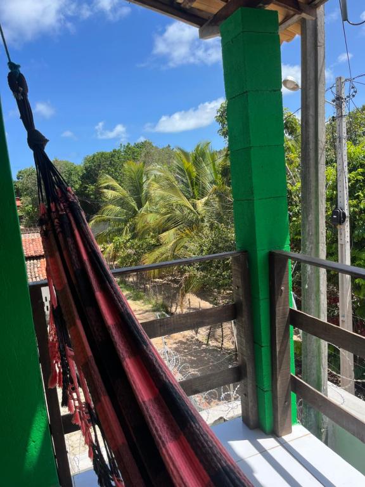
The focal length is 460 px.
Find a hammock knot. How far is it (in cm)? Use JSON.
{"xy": [17, 82], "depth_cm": 177.3}
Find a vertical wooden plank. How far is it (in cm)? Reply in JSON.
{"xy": [280, 344], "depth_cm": 236.0}
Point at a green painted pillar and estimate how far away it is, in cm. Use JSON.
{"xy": [255, 167], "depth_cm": 226.7}
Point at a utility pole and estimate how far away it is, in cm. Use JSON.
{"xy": [313, 212], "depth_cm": 397.3}
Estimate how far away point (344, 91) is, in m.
5.41
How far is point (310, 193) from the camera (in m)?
3.92
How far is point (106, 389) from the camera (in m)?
1.59
